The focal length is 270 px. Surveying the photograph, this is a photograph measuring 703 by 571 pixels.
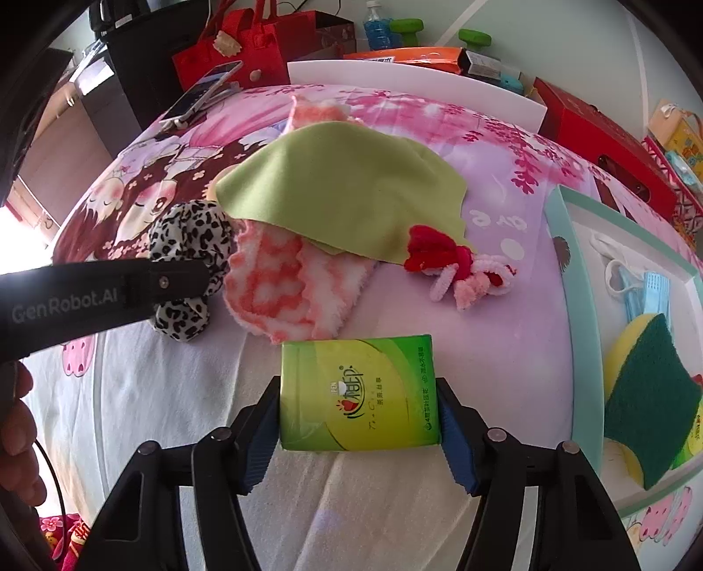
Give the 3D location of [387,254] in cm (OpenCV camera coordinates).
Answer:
(1.7, -3.1, 14.6)

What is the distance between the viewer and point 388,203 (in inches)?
5.60

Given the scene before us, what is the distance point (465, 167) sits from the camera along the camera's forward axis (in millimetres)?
195

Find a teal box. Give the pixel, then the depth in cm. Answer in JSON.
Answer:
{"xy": [576, 308], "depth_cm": 12.5}

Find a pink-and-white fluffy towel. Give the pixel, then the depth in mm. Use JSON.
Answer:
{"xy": [281, 290], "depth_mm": 128}

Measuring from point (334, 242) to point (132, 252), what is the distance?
7.27 inches

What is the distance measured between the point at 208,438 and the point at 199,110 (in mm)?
466

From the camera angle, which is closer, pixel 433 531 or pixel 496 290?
pixel 433 531

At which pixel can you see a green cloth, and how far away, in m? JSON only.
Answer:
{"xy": [343, 189], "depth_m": 0.122}

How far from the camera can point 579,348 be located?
117 millimetres

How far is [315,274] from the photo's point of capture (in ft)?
0.441

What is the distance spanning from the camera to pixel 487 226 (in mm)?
165

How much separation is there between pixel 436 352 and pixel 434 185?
0.115 m

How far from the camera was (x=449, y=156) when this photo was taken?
20.1 cm

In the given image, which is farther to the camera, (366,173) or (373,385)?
(366,173)

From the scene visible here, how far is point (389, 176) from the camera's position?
142 mm

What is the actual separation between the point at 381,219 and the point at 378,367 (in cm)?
8.1

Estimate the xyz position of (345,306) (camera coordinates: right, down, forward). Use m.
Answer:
(-0.005, -0.002, 0.135)

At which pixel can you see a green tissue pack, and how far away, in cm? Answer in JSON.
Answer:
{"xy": [358, 387], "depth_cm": 10.1}

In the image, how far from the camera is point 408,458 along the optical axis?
108mm

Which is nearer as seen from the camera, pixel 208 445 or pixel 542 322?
pixel 208 445

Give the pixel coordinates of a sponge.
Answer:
[650, 395]
